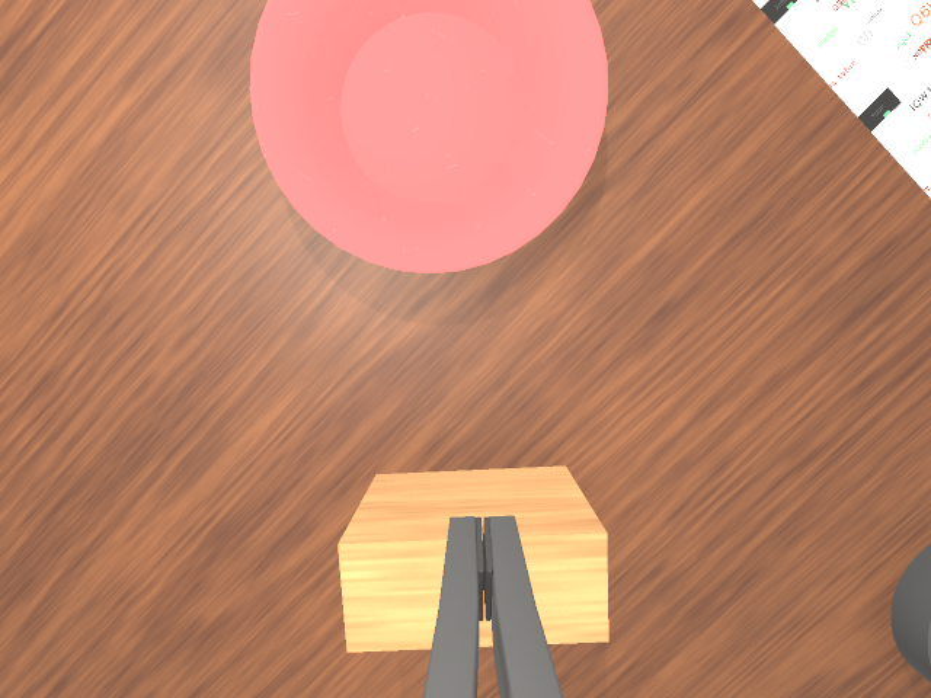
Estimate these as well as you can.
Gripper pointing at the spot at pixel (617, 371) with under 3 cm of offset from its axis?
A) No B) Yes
A
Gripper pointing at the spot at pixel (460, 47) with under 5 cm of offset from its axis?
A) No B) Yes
A
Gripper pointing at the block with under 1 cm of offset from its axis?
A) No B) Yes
A
